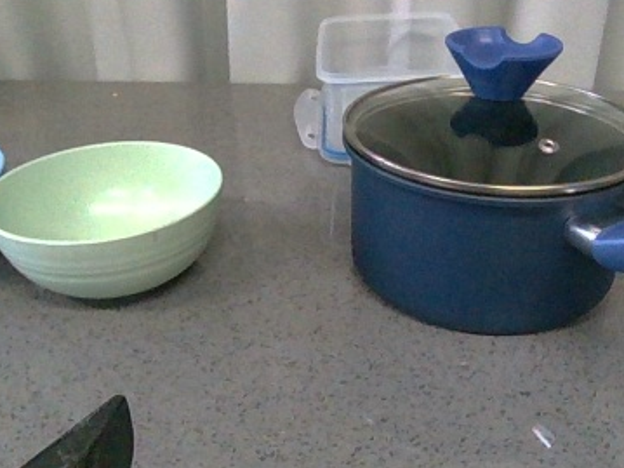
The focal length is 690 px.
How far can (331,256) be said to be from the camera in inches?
17.08

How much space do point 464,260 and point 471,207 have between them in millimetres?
30

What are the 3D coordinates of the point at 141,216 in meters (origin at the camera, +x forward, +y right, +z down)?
(0.462, -0.111, -0.011)

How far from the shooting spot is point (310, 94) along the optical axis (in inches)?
27.31

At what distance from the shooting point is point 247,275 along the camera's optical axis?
0.417 meters

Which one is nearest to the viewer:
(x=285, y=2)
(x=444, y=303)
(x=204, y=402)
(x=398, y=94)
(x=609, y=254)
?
(x=609, y=254)

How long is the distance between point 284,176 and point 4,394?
0.274 metres

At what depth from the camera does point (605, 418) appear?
30.4cm

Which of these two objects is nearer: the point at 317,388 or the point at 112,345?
the point at 317,388

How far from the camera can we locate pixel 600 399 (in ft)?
1.033

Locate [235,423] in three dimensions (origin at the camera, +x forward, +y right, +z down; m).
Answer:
(0.309, -0.034, 0.085)

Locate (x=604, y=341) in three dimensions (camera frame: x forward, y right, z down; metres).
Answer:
(0.352, 0.153, 0.056)

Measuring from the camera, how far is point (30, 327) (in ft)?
1.240

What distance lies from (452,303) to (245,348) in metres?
0.109

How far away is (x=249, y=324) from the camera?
1.230 feet

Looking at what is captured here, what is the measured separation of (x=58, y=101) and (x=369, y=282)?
1.514ft

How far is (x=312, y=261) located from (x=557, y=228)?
0.526ft

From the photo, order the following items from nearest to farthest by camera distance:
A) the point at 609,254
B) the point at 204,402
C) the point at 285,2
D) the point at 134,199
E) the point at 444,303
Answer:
the point at 609,254 → the point at 204,402 → the point at 444,303 → the point at 134,199 → the point at 285,2

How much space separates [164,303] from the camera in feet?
1.291

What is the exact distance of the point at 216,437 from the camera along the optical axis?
0.302 metres

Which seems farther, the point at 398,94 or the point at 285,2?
the point at 285,2

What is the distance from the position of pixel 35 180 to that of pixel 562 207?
0.307 m

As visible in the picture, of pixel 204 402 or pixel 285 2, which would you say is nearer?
pixel 204 402
